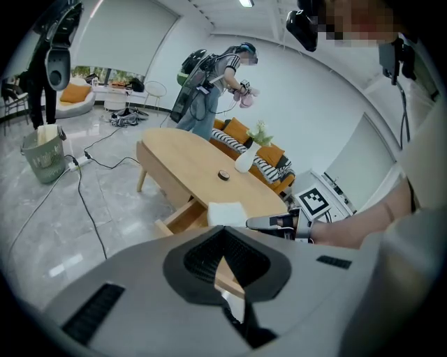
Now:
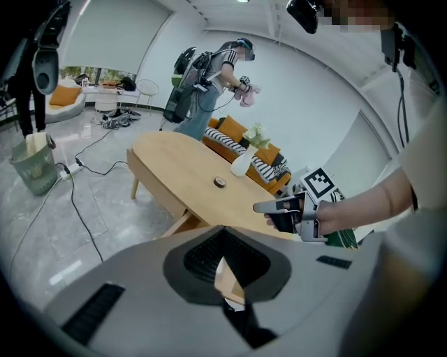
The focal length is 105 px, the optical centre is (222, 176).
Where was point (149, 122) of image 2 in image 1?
[157, 122]
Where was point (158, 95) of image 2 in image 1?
[165, 96]
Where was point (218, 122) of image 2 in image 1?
[223, 124]
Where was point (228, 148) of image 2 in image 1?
[233, 148]
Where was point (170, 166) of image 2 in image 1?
[178, 158]
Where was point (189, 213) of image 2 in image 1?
[194, 199]
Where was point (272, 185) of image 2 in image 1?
[276, 185]
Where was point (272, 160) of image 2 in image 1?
[276, 162]
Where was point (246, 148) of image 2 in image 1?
[250, 147]
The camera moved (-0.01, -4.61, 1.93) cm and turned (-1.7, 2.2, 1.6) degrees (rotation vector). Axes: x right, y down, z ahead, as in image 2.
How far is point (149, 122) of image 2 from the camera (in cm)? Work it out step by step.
Match in image 1: (157, 122)
Lens distortion: too large to triangulate
Depth ≈ 164.4 cm
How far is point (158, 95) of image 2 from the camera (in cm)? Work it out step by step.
Match in image 1: (165, 96)
Lens distortion: too large to triangulate
Depth ≈ 212.1 cm
